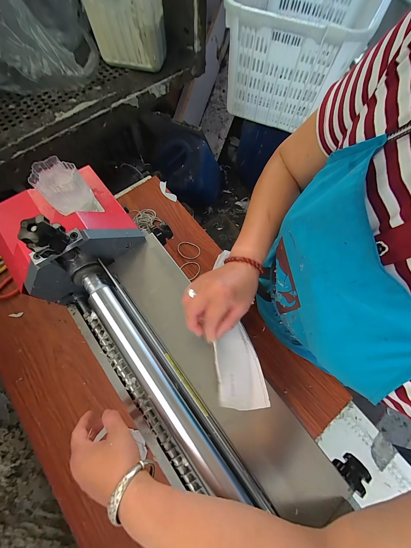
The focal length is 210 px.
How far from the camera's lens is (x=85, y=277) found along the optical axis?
343 millimetres

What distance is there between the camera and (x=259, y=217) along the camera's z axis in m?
0.372

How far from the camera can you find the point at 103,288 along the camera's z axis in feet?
1.098

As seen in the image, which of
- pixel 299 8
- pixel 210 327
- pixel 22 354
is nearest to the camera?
pixel 210 327

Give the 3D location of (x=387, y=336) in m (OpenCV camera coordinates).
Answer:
(0.152, 0.052, 0.179)

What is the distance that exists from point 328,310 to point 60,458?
0.600 m

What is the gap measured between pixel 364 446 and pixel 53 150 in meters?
1.118

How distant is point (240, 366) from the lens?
31.8cm

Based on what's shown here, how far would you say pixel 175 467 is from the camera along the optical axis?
0.326 meters

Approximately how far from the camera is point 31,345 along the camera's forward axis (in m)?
0.514

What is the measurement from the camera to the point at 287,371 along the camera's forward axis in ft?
1.717

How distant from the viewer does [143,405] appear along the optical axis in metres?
0.347

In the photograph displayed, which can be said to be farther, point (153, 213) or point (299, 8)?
point (299, 8)

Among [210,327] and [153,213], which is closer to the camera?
[210,327]

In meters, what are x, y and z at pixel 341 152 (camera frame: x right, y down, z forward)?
(0.140, -0.125, 0.221)

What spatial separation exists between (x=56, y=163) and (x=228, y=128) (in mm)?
1321

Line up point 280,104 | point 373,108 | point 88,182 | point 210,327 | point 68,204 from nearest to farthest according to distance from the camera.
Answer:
point 373,108 → point 210,327 → point 68,204 → point 88,182 → point 280,104

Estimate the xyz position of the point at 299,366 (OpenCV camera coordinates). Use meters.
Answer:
(0.232, 0.228, 0.530)

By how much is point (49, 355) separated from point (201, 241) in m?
0.473

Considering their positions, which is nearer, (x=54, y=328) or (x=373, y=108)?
(x=373, y=108)

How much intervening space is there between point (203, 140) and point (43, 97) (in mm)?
653

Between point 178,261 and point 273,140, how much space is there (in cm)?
95.1

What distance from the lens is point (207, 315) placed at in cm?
29.4
